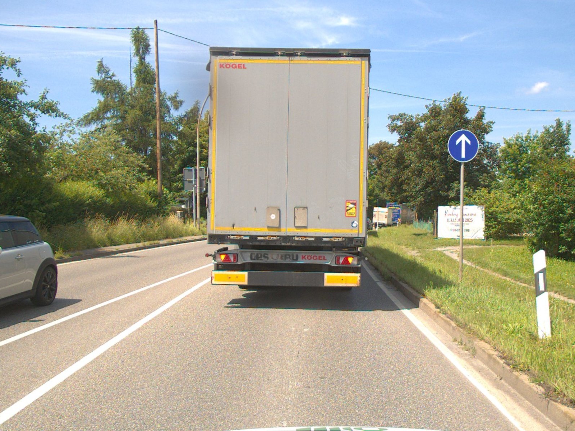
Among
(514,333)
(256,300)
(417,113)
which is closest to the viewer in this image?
(514,333)

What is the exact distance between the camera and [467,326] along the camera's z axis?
7.10m

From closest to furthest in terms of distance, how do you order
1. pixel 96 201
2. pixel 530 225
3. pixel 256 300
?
pixel 256 300 < pixel 530 225 < pixel 96 201

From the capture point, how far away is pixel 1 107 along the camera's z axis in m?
18.7

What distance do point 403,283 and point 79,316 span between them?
20.6 ft

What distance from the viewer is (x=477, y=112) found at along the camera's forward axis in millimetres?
34905

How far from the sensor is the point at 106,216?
85.5 feet

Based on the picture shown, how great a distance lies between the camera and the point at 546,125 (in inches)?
1806

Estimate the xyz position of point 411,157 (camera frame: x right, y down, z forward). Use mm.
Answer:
(8191, -3671, 38083)

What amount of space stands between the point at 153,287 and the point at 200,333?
470cm

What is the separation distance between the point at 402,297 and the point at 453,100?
27743mm

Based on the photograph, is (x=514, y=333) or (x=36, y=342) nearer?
(x=514, y=333)

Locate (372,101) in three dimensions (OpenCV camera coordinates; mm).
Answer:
(1313, -1681, 8910)

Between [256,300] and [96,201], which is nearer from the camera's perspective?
[256,300]

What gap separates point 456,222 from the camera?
3218cm

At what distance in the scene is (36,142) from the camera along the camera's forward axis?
1783 cm

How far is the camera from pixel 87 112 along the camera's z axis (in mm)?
41418

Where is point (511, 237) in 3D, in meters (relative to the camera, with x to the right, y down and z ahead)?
(11.96, 1.13, 30.55)

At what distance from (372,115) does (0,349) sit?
607cm

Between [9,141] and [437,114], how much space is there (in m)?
28.1

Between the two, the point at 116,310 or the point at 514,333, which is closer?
the point at 514,333

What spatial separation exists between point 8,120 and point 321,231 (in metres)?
12.4

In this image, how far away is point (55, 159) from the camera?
22498 mm
